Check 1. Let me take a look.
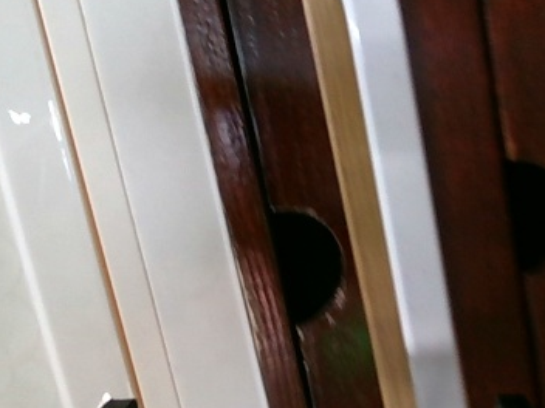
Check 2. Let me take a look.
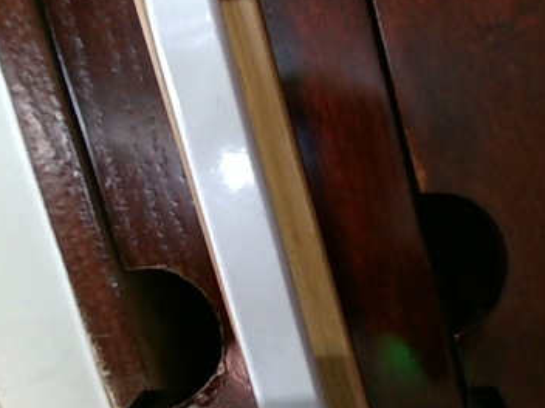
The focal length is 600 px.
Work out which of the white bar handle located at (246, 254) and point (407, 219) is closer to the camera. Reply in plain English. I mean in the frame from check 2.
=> Going with the white bar handle located at (246, 254).
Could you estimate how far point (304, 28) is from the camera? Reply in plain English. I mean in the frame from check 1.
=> 7.3 in.
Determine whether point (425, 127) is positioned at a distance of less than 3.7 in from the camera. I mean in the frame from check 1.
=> no
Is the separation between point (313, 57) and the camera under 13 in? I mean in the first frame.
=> yes
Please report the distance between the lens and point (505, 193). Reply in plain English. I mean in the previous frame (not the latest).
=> Around 7.7 in.
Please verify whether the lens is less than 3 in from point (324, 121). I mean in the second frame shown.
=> no
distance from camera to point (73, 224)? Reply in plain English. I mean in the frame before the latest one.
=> Around 7.7 in.
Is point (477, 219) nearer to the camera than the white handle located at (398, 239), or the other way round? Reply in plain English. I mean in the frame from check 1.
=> The white handle located at (398, 239) is closest.
